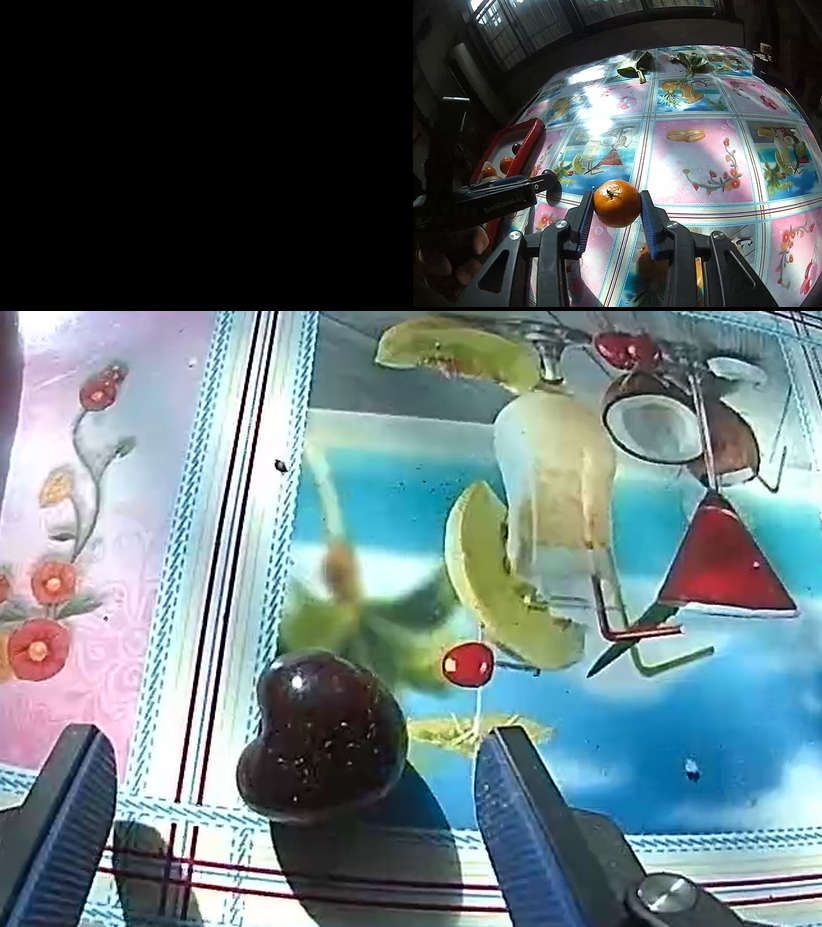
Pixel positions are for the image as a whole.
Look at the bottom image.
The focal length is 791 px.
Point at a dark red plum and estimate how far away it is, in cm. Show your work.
Pixel: (324, 735)
Endpoints: (306, 824), (347, 660)
Size in the image = sqrt((347 - 306)^2 + (824 - 660)^2) = 169 px
True size ≈ 2.5 cm
Distance from the camera = focal length * true size / size in the image = 791 * 2.5 / 169 = 11.7 cm
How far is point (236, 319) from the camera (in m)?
0.171
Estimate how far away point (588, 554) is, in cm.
14.7
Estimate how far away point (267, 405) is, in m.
0.160
